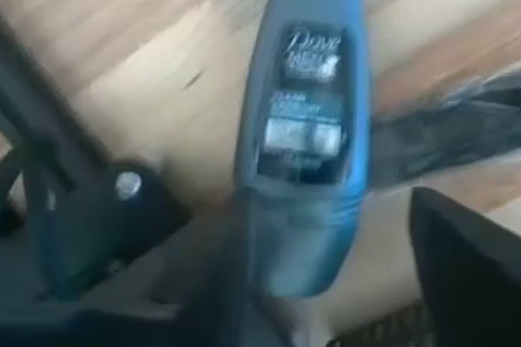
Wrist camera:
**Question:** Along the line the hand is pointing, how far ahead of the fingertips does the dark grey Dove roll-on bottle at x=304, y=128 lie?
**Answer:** 47mm.

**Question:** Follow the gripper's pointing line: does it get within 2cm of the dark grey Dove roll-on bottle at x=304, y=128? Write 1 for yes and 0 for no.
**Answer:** 1

